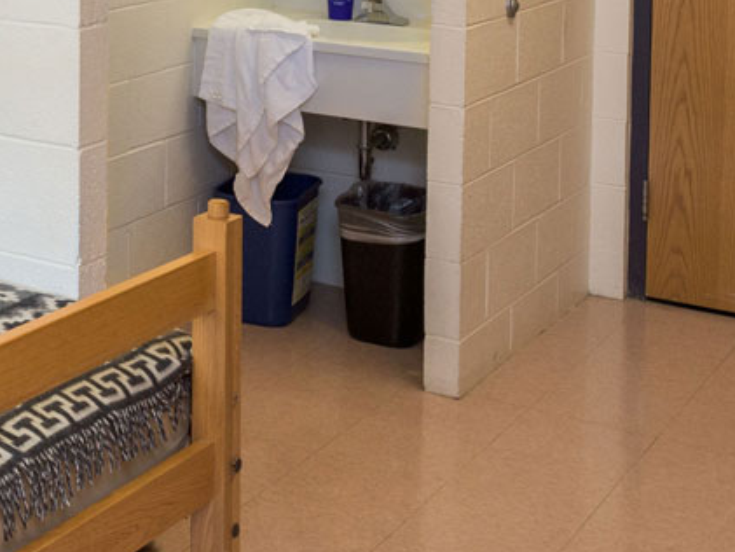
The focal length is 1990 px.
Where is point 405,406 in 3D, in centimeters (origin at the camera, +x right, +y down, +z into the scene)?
(7, 30, 475)

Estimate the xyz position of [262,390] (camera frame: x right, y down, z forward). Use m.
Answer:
(-0.25, 0.27, 4.81)

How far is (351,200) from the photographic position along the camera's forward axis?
5243mm

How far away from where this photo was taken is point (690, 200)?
18.5 ft

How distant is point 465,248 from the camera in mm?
4775

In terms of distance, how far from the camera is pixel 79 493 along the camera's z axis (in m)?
2.53

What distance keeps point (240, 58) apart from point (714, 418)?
138 centimetres

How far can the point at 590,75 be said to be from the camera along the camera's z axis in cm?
566

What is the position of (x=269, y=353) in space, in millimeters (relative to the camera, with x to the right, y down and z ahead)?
(-252, 196, 5115)

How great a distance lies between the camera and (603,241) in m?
5.79

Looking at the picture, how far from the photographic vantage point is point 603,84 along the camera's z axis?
18.6 ft

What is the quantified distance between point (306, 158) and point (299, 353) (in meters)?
0.75

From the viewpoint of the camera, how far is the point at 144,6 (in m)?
4.84

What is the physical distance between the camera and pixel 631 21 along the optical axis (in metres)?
5.60

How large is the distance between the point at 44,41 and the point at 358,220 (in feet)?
6.92

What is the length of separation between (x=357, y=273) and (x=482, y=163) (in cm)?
54
